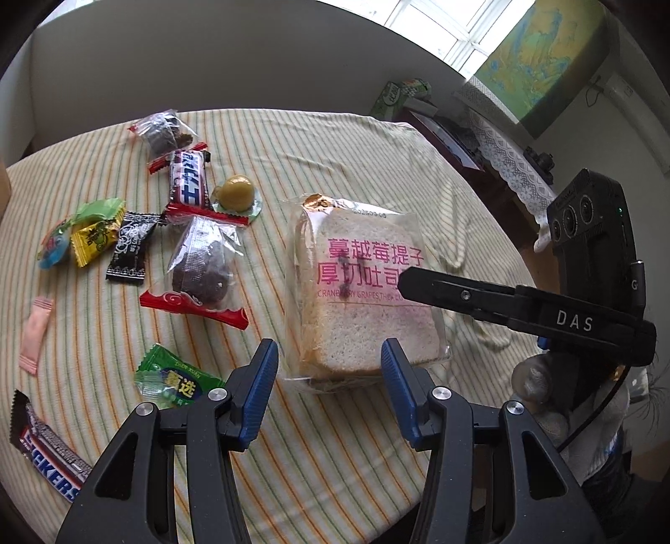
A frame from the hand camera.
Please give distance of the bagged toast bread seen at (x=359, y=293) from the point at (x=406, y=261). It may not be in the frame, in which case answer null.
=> roughly 0.041 meters
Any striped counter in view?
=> yes
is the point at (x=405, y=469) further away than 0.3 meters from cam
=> no
